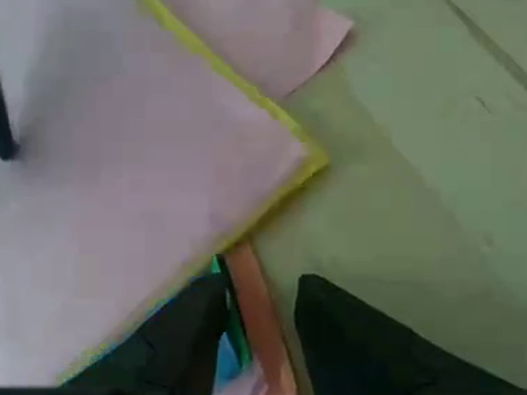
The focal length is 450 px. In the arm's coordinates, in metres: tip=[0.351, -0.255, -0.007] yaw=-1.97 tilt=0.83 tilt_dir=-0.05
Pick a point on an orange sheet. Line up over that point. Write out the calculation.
Orange sheet: pixel (257, 332)
Spot straight below the gripper: (258, 298)
Offset right in the image ≈ 0.000 m
Offset up in the image ≈ -0.008 m
Image right, in the arm's axes = (cos(yaw), sin(yaw)) = (cos(-1.97), sin(-1.97)) = (-0.389, -0.921)
Image up, in the arm's axes = (-sin(yaw), cos(yaw)) = (0.921, -0.389)
Move = offset right * image right + offset up * image up = 0.000 * (-0.389, -0.921) + (-0.008) * (0.921, -0.389) = (-0.007, 0.003) m
New position = tip + move = (0.351, -0.255) + (-0.007, 0.003) = (0.344, -0.252) m
Length of the move = sqrt((-0.007)^2 + 0.003^2) = 0.008 m
Already lined up (within 0.02 m)? 0.008 < 0.02, so yes
